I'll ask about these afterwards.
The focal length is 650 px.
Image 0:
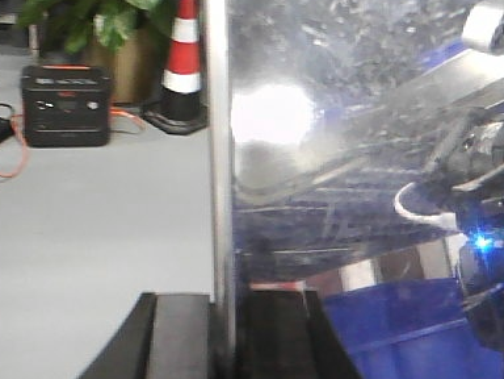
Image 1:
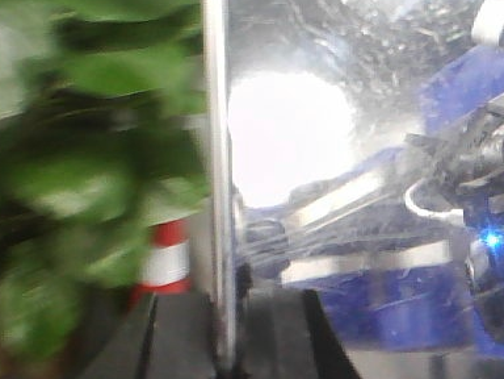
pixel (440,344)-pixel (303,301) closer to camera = pixel (303,301)
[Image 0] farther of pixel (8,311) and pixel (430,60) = pixel (8,311)
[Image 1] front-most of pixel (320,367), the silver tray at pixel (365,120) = pixel (320,367)
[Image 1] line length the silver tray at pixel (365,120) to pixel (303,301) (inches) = 2.5
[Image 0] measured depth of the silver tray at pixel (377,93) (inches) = 5.8
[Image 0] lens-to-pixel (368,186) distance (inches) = 6.2
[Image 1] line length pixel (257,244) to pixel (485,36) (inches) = 3.0
